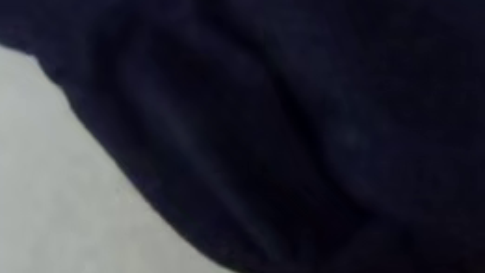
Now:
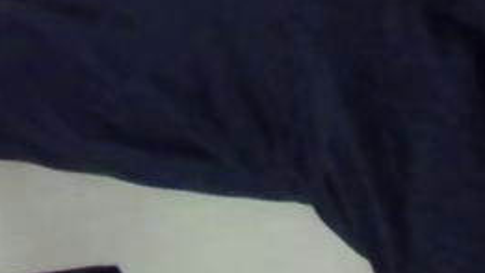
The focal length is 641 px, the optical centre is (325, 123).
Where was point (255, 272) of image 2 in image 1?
out of view
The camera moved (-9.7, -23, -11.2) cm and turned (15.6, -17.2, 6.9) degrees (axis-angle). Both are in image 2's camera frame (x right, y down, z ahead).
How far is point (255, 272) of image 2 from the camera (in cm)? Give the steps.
Same point in image 1: out of view, so can't triangulate
Depth by eye ≈ 36.7 cm
